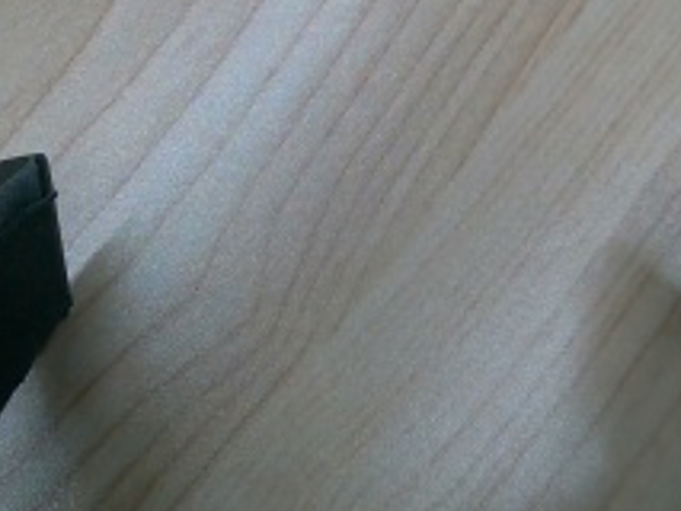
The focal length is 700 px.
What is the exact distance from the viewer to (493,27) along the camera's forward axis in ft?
0.38

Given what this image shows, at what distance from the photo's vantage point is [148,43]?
113 mm

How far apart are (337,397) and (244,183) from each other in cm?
3.5

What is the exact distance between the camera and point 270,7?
116 millimetres

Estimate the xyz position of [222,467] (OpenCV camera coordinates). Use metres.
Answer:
(-0.015, 0.027, 0.091)

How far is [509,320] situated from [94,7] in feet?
0.28

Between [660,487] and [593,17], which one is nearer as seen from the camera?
[660,487]

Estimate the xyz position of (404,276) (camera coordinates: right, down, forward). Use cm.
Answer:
(0.9, 0.3, 10.0)

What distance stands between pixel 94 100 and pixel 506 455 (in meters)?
0.08

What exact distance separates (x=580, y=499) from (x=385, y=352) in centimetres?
3.1

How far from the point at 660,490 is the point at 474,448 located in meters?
0.02

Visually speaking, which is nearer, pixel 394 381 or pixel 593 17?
pixel 394 381

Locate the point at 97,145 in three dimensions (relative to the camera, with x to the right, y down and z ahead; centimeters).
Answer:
(-3.8, -1.7, 10.7)

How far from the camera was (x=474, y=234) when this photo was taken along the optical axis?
102 mm

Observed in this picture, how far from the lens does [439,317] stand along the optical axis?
0.10 m

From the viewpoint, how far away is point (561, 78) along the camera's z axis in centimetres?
11.2

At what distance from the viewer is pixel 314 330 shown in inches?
3.83

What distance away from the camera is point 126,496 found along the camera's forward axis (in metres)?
0.09

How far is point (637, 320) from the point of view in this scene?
0.323 feet

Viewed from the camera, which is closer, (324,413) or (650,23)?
(324,413)
